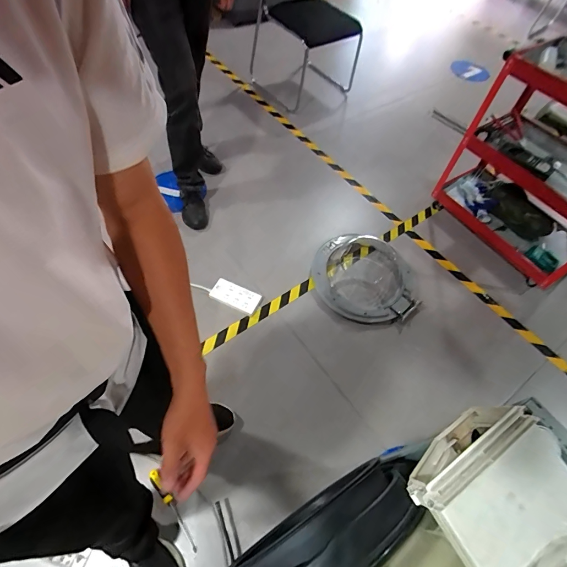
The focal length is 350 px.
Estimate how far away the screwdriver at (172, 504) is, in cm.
100.7
